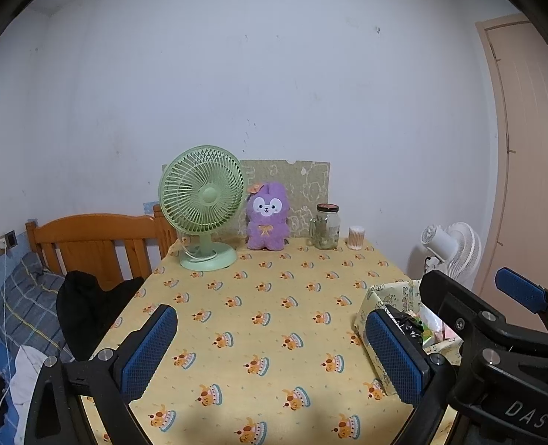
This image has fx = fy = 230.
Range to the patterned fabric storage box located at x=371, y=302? roughly 0.316 m
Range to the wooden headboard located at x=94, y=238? roughly 0.739 m
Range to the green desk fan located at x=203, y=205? roughly 0.499 m
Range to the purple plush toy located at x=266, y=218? roughly 0.709 m
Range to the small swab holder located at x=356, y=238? roughly 0.729 m
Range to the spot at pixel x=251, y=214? roughly 0.736 m
